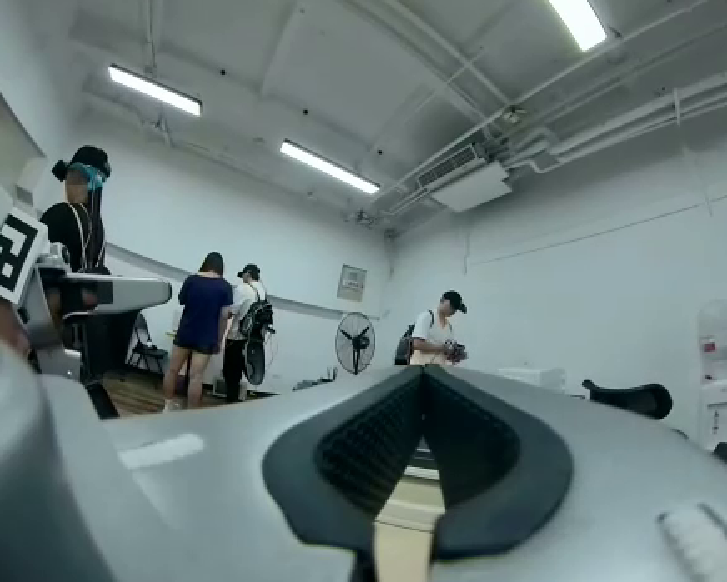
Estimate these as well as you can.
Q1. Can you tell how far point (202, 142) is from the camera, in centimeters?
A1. 309.0 centimeters

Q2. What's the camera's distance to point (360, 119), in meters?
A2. 2.596 meters

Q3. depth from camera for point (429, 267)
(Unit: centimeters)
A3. 381.1 centimeters

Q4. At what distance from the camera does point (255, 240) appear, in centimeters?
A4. 378.9 centimeters

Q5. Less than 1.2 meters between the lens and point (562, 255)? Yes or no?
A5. no

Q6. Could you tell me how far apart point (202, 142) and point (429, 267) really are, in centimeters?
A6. 390.7 centimeters

